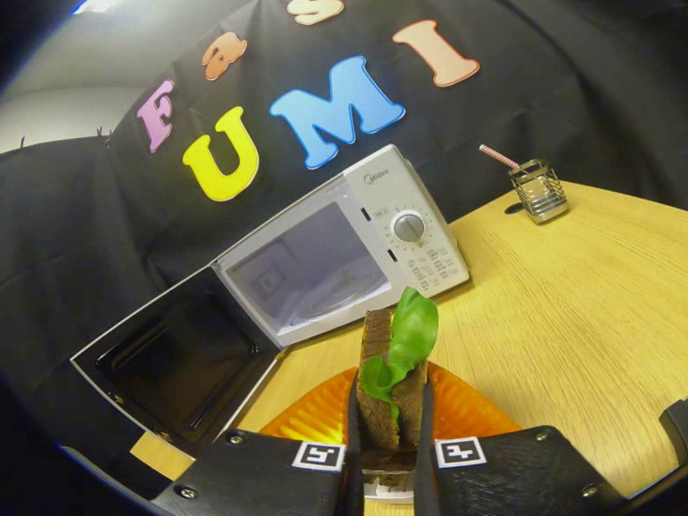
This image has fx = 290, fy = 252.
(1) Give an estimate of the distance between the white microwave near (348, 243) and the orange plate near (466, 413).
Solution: About 416 mm
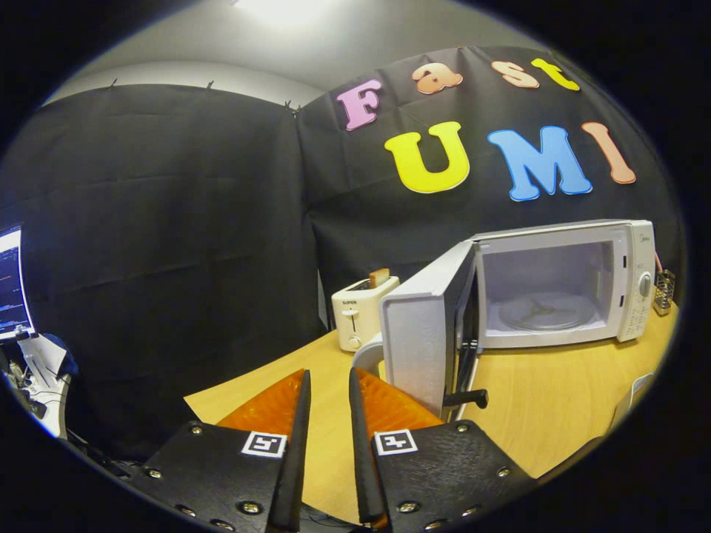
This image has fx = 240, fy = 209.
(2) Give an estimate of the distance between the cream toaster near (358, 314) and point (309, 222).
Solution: About 730 mm
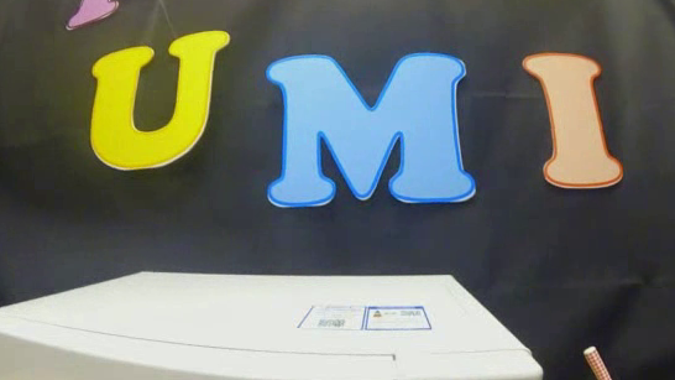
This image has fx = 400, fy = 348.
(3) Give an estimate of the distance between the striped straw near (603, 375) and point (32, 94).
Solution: About 1252 mm
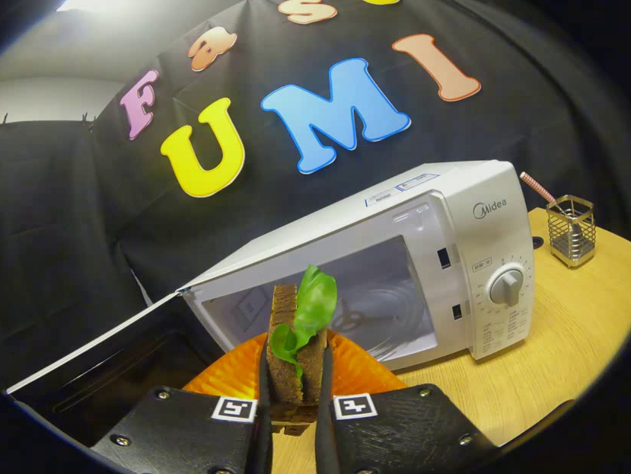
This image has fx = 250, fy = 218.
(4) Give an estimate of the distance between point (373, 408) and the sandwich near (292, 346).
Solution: About 59 mm
